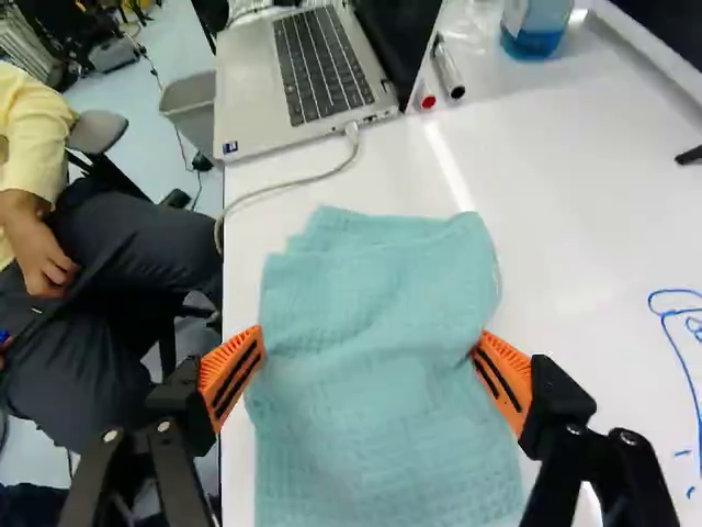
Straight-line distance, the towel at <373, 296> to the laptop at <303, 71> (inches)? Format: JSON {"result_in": 13.6}
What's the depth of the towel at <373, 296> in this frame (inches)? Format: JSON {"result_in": 7.6}
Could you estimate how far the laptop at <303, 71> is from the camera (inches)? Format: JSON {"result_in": 14.0}
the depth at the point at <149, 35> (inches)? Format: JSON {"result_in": 90.2}
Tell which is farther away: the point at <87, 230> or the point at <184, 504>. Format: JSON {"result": "point at <87, 230>"}
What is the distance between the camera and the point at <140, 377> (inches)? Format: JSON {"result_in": 19.6}
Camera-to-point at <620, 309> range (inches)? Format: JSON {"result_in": 7.5}
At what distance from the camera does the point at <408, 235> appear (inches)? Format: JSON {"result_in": 8.8}
